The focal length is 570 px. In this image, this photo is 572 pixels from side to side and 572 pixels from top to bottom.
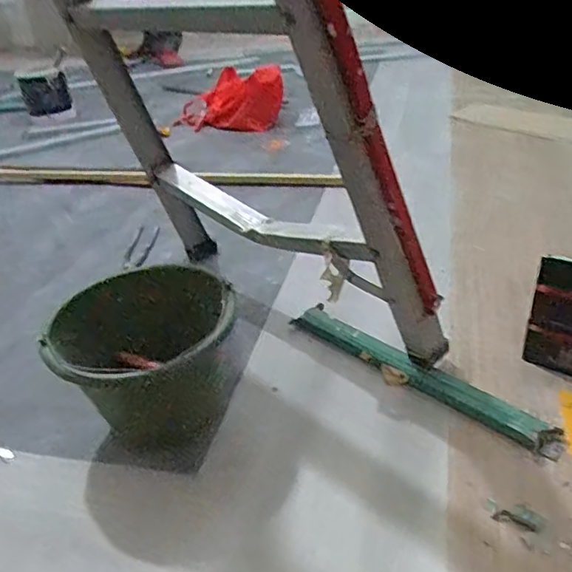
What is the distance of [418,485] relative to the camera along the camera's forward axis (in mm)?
669

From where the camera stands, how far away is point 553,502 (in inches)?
24.85

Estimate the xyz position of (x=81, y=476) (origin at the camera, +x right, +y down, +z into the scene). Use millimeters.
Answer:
(-267, 249, 745)

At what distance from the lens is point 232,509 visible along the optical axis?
674 mm

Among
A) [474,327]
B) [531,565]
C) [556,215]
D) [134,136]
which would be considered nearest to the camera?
[531,565]

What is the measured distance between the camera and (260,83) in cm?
178.9

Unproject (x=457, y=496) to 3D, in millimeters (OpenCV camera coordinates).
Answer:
(197, 242, 654)

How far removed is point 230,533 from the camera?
2.144 feet

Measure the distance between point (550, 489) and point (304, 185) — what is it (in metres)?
0.85

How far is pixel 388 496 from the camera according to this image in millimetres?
661

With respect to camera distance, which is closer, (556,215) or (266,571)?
(266,571)

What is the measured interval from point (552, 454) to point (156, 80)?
89.09 inches

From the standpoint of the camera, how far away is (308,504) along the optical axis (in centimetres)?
66.2

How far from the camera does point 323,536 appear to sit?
634 millimetres

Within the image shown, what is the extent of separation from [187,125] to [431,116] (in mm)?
822

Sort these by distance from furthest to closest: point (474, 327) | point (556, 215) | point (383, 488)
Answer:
point (556, 215) > point (474, 327) > point (383, 488)

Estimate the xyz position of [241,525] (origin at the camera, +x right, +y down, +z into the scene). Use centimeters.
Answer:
(-5.2, 27.6, 65.8)

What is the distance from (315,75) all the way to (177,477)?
20.01 inches

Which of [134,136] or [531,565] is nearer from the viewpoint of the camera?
[531,565]

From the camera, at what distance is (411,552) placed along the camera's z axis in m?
0.61

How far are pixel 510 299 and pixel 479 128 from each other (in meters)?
0.91

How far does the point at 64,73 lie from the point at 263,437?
205.6 cm

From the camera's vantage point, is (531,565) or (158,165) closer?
(531,565)
